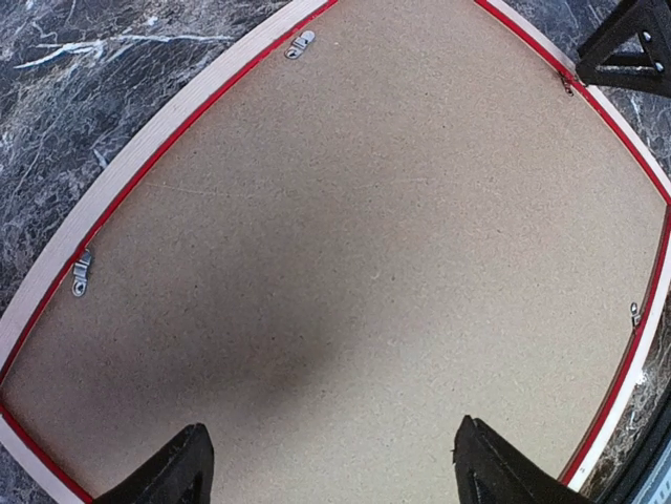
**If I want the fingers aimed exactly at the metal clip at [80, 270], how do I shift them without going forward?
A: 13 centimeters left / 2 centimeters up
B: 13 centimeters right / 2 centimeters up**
A

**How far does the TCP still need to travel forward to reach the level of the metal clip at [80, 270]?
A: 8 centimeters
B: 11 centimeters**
A

